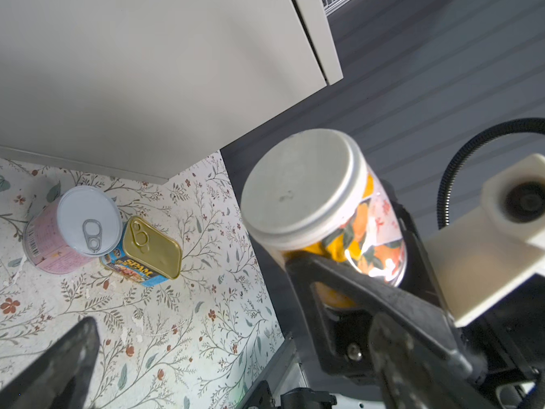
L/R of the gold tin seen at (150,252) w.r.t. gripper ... left
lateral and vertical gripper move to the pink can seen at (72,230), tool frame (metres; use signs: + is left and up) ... 0.156, -0.080
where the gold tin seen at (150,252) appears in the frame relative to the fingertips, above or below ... above
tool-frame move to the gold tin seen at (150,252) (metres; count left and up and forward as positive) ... 0.106, -0.161, 0.222
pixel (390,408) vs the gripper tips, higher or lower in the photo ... lower
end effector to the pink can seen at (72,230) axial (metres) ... 0.160
